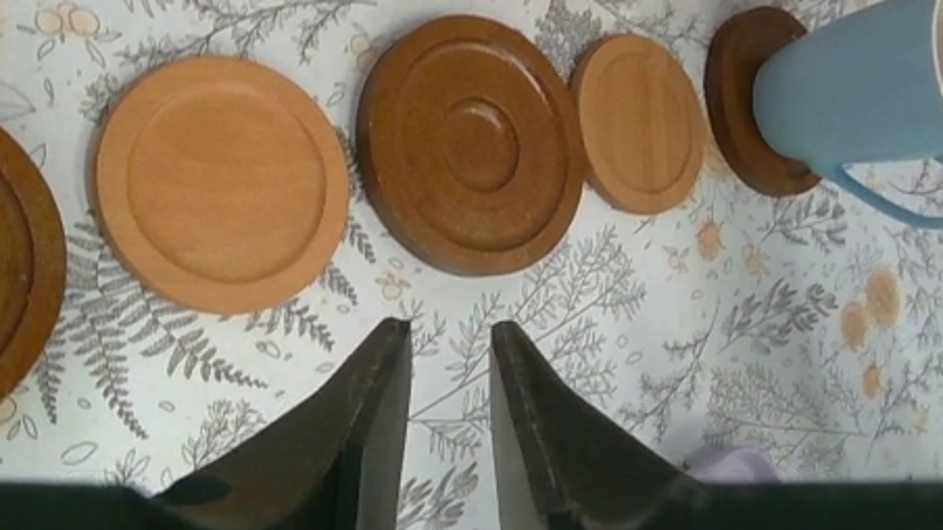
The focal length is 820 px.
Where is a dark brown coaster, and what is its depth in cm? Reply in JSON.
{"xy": [750, 38], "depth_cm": 44.9}
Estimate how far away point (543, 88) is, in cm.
35.9
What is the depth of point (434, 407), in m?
0.326
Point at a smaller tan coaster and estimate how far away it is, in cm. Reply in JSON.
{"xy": [643, 132], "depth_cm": 40.0}
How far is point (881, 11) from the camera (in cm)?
38.6
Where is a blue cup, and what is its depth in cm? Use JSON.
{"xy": [904, 80], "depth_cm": 36.8}
